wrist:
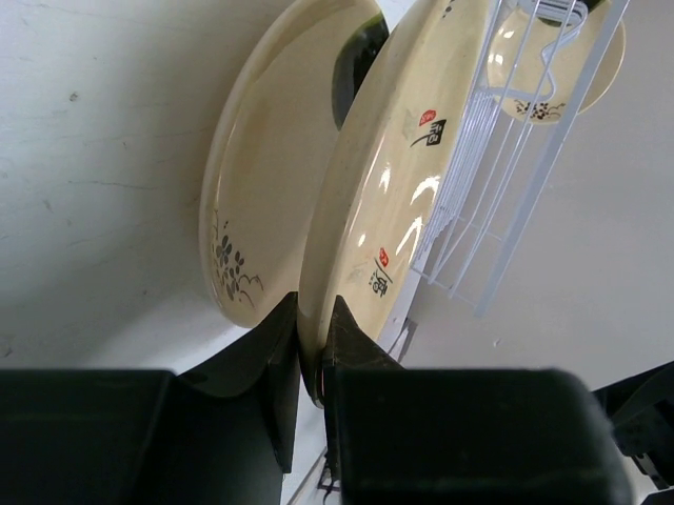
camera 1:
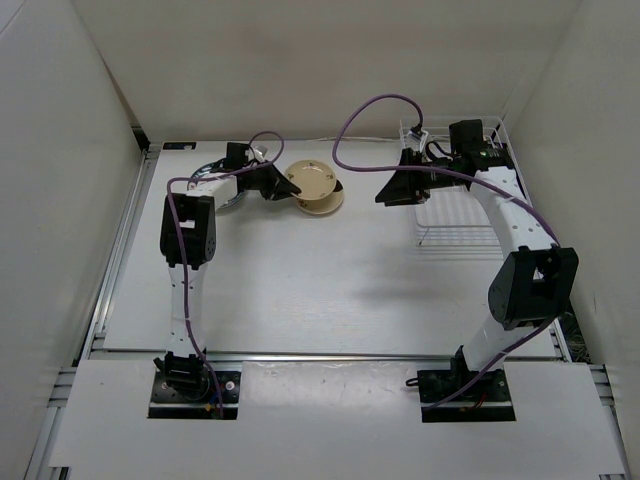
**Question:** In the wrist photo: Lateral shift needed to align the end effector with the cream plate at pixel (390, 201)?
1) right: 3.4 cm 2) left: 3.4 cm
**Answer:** 1

